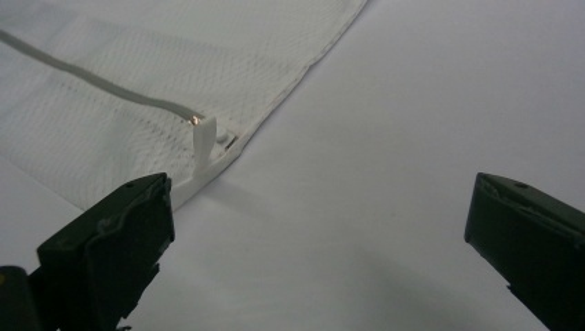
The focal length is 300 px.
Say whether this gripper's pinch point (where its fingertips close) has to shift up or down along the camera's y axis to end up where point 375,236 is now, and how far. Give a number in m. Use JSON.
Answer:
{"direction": "down", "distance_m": 0.028}

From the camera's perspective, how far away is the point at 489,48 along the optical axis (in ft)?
0.71

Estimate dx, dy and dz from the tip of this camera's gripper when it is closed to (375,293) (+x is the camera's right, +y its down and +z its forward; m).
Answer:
(0.028, 0.050, 0.020)

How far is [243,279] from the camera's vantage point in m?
0.14

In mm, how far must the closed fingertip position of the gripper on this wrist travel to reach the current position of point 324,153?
67

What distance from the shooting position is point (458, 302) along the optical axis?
12.6cm

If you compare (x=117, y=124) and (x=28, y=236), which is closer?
(x=28, y=236)

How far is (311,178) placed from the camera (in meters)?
0.17

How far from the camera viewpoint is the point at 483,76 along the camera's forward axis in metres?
0.20

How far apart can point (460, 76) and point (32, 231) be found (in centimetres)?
28.2

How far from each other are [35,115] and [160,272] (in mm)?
184

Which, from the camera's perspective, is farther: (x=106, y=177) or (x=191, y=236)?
(x=106, y=177)

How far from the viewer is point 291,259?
0.474ft

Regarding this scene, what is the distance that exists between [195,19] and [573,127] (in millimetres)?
299

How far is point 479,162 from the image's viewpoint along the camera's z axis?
16.3 cm

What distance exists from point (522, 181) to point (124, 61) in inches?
11.74

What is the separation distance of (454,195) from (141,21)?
12.26 inches

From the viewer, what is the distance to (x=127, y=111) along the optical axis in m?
0.22

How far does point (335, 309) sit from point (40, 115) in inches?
10.16

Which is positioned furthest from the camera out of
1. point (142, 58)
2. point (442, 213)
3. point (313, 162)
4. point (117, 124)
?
point (142, 58)

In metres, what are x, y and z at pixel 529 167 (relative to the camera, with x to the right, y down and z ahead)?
(0.126, 0.001, 0.158)

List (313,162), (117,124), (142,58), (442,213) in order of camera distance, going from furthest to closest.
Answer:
(142,58)
(117,124)
(313,162)
(442,213)

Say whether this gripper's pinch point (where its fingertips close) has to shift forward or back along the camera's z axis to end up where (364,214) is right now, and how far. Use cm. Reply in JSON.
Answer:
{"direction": "forward", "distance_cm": 4.1}

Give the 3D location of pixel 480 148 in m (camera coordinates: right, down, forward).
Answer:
(0.107, -0.010, 0.169)

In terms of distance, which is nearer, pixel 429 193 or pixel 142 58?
pixel 429 193

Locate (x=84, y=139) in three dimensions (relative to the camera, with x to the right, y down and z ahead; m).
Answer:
(-0.145, -0.018, 0.208)

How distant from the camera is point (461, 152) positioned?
16.8cm
